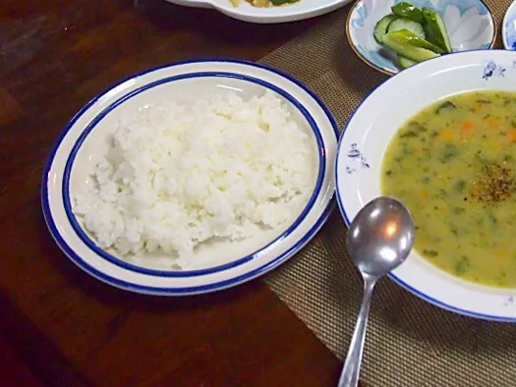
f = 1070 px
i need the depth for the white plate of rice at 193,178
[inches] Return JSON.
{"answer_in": 28.6}
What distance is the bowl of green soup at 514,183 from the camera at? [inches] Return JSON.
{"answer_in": 28.5}
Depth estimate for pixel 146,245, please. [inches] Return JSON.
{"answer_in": 28.1}
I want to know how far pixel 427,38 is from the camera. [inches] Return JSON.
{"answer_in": 33.4}
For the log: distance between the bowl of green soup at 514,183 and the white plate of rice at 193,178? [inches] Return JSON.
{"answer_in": 8.5}
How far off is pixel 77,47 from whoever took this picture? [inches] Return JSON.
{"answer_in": 34.9}
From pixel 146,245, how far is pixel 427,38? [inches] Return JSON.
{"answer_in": 10.7}
